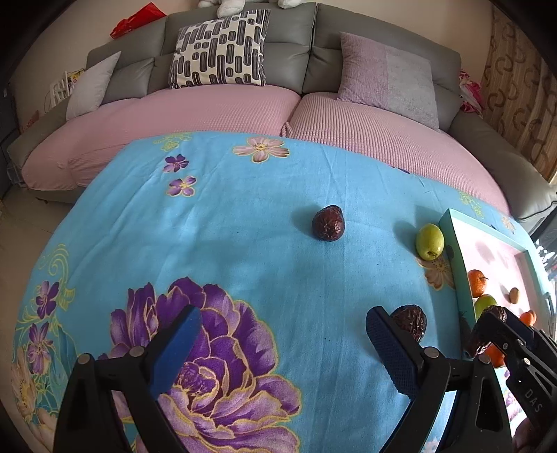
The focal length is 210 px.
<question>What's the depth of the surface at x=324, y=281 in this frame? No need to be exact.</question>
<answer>Approx. 8 inches.</answer>
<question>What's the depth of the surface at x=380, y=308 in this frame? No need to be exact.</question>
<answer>Approx. 4 inches.</answer>
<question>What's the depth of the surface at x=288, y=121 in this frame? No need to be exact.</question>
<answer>Approx. 19 inches.</answer>
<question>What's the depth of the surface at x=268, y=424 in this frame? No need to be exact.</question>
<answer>Approx. 5 inches.</answer>
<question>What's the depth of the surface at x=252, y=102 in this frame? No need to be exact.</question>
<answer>Approx. 19 inches.</answer>
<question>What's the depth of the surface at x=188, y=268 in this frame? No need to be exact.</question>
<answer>Approx. 7 inches.</answer>
